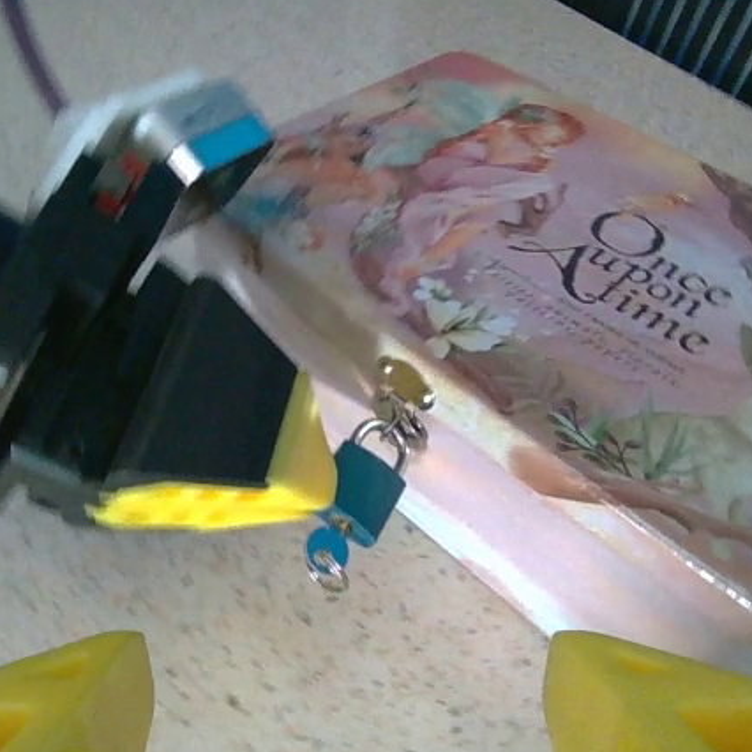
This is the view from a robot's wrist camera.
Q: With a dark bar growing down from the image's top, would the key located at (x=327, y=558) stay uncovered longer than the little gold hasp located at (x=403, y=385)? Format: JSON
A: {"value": "yes"}
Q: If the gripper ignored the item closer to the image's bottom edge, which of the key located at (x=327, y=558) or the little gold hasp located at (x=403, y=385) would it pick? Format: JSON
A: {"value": "the little gold hasp"}
